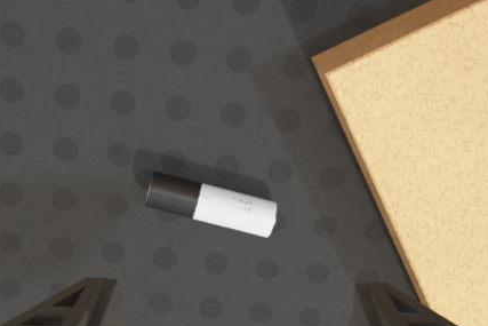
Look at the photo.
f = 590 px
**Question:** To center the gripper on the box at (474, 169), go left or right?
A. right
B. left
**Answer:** A

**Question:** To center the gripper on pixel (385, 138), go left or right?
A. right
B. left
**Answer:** A

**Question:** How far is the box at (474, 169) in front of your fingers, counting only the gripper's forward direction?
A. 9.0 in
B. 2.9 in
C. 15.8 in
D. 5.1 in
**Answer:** B

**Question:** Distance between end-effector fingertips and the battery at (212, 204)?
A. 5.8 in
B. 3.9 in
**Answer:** B

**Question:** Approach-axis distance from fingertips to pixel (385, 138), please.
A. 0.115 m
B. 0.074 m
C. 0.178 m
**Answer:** B

